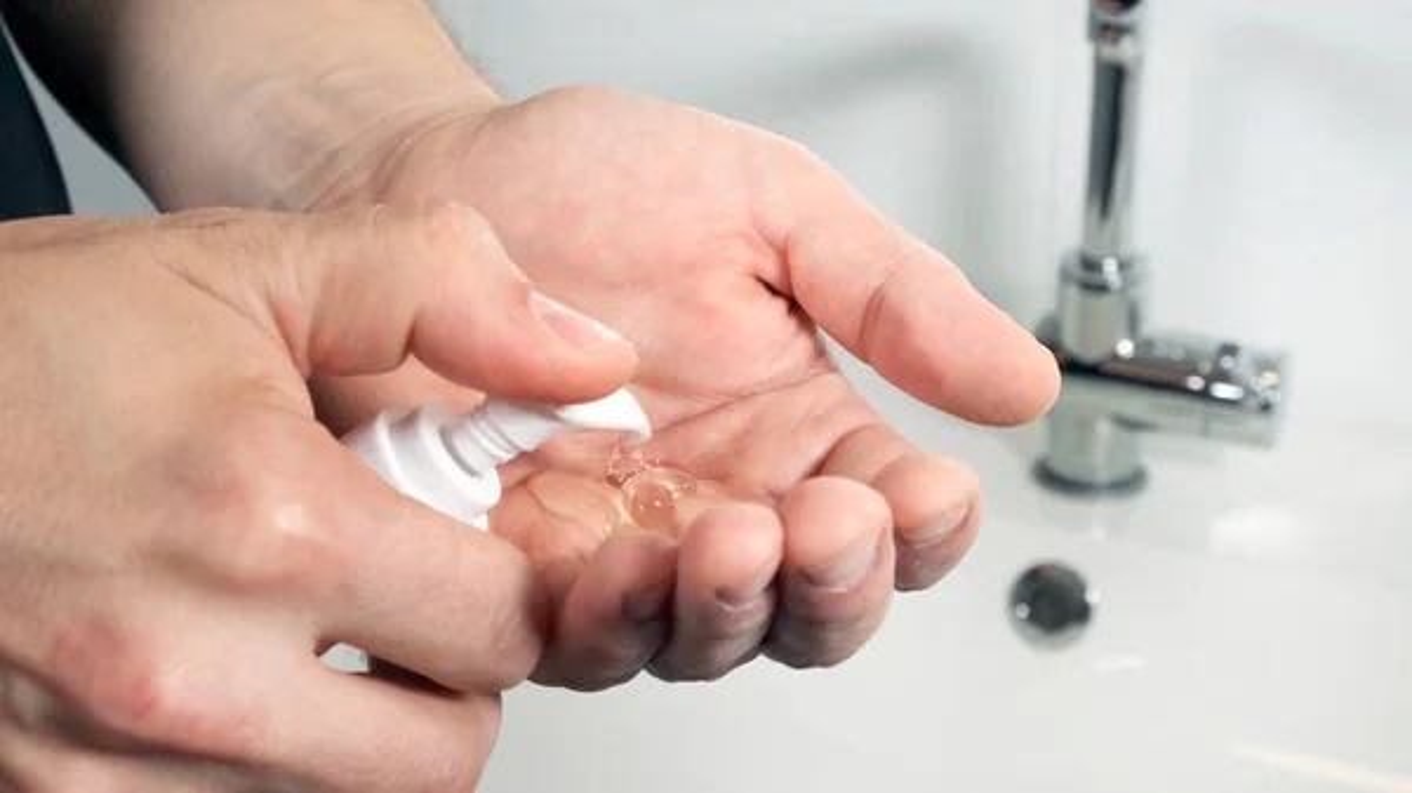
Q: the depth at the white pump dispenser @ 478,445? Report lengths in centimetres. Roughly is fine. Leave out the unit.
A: 48
